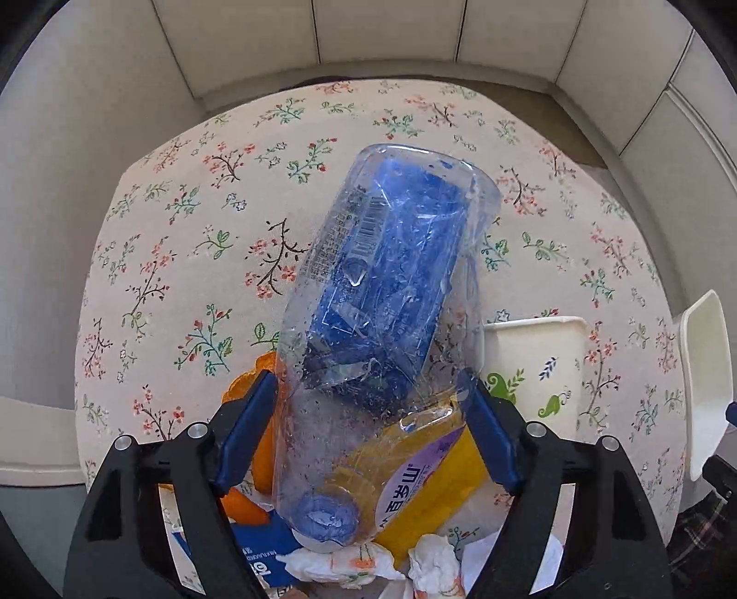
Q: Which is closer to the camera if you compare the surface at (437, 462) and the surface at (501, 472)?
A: The surface at (501, 472).
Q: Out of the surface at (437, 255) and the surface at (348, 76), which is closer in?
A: The surface at (437, 255).
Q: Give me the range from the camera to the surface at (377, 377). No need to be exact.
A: 4 in.
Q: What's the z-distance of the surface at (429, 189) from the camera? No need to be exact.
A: 5 in.
